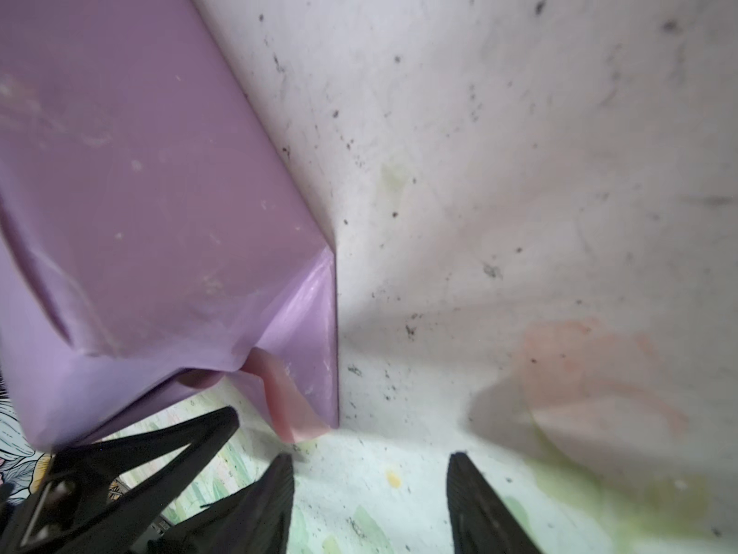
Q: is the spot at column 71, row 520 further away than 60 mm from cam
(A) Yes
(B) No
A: (A)
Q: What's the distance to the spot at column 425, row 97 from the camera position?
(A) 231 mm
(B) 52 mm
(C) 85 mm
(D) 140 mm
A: (C)
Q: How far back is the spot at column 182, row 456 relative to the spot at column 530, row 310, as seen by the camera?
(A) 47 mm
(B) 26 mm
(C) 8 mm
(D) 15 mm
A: (A)
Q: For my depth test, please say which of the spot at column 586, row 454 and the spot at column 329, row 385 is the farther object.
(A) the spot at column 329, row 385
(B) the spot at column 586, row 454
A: (A)
